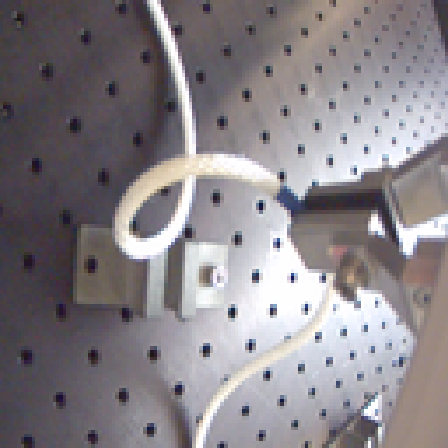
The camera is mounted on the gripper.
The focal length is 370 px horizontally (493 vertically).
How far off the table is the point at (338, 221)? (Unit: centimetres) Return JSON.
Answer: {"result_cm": 10.9}
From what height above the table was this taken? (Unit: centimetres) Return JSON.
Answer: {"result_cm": 18.0}
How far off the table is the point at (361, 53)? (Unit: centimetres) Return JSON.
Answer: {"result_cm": 0.0}
